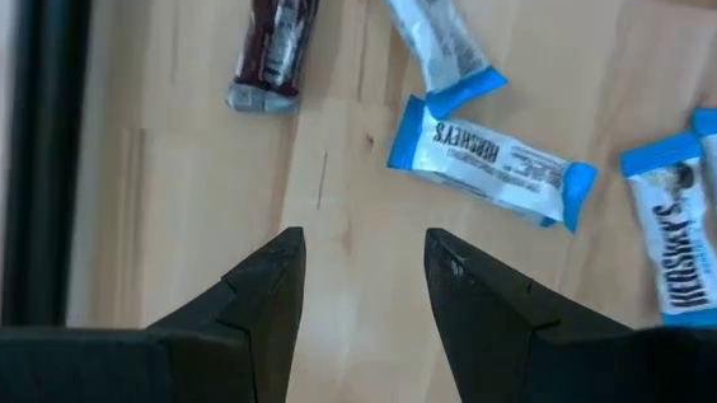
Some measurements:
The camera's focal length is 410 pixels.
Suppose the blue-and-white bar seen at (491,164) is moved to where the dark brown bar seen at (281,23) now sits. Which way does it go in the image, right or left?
Left.
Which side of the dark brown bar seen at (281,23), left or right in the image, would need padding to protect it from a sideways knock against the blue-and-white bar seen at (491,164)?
Right.
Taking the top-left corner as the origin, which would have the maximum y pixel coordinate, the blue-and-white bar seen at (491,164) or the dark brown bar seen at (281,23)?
The blue-and-white bar.
